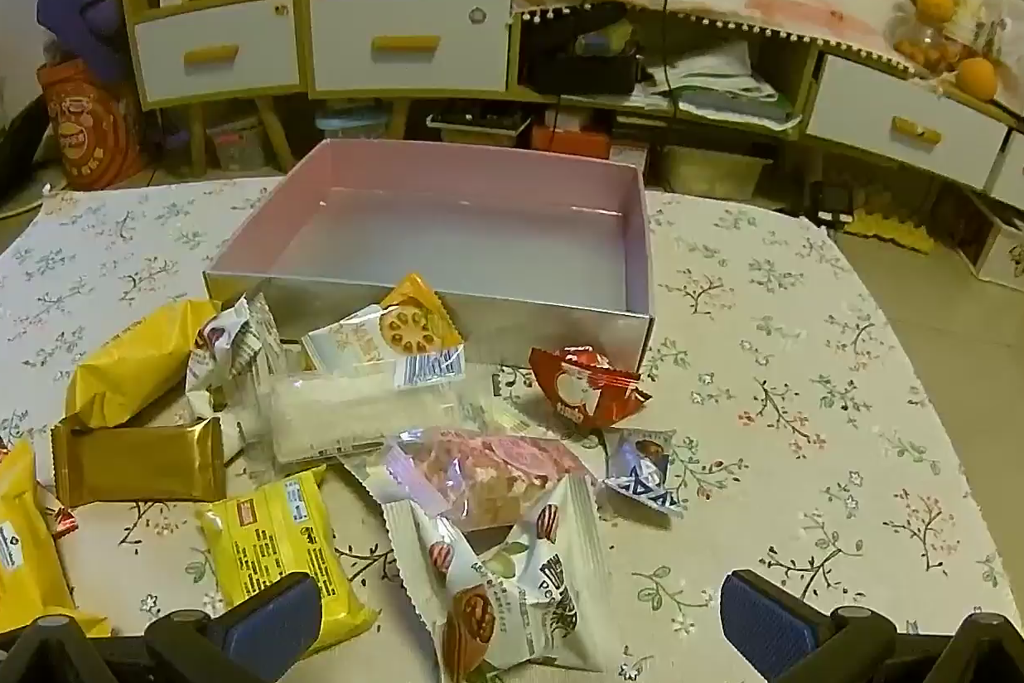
Against the pink packet, in depth from the camera, the empty pink-lined box at (460, 233) is farther.
The red candy at (588, 386) is the target; the vertical direction the empty pink-lined box at (460, 233) needs to travel in the image is down.
The way the empty pink-lined box at (460, 233) must go, vertically in the frame, to land at the small blue-white candy at (642, 469) is down.
depth from camera, the empty pink-lined box at (460, 233) vs the red candy at (588, 386): farther
Relative to the empty pink-lined box at (460, 233), the small blue-white candy at (642, 469) is on the right in the image.
